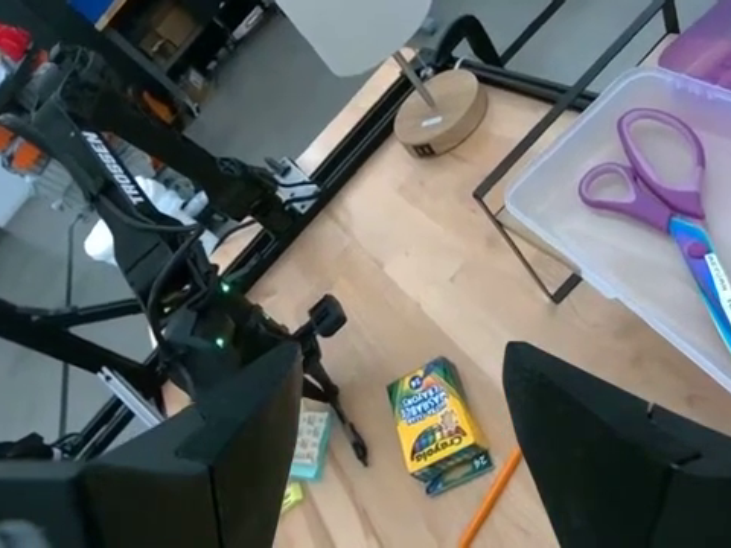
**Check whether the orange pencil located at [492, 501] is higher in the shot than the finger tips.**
No.

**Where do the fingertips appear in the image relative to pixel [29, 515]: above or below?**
The fingertips appear above pixel [29, 515] in the image.

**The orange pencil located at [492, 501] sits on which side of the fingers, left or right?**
Should be right.

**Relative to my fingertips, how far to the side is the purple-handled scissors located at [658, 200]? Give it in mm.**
180 mm right or so.

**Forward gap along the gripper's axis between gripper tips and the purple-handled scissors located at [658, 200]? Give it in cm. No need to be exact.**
Close to 21 cm.

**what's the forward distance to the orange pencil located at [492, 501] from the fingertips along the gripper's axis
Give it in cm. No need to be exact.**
Estimated 24 cm.

